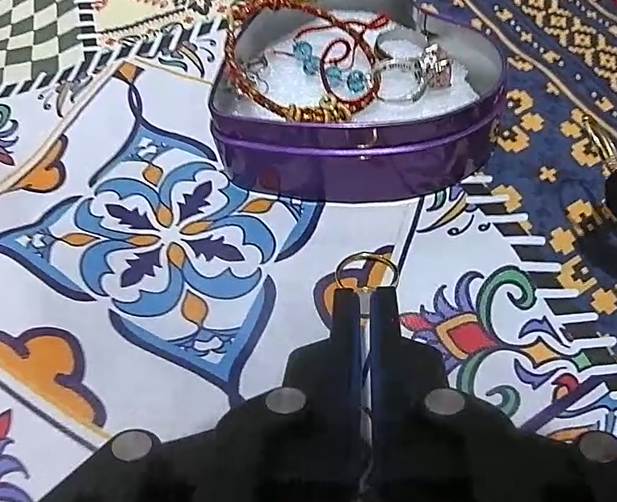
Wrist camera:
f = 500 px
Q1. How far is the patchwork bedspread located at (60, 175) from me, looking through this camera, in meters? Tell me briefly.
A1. Measured from the camera, the patchwork bedspread located at (60, 175) is 0.171m away.

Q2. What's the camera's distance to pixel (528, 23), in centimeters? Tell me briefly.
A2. Seen from the camera, pixel (528, 23) lies at a depth of 20.5cm.

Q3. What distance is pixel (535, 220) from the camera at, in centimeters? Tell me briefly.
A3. The z-distance from the camera to pixel (535, 220) is 15.1cm.

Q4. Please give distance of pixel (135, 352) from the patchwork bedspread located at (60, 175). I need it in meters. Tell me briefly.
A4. Pixel (135, 352) and the patchwork bedspread located at (60, 175) are 0.087m apart.

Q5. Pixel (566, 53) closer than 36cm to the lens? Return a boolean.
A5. true

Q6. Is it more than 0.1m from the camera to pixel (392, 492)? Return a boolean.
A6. false

